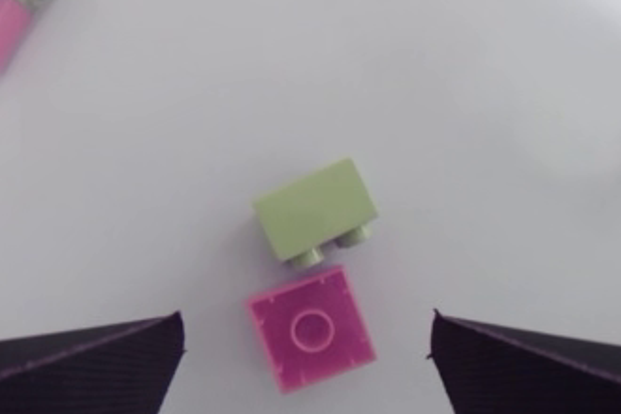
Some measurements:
Looking at the picture, what's the actual width of the pinkish-red brick near column 309, row 330? approximately 31 millimetres
What would a ruler say the lime-green brick near column 315, row 211 is, lengthwise? approximately 31 millimetres
For this image, determine the depth of the pinkish-red brick near column 309, row 330. approximately 128 millimetres
Looking at the picture, what's the actual width of the lime-green brick near column 315, row 211? approximately 20 millimetres
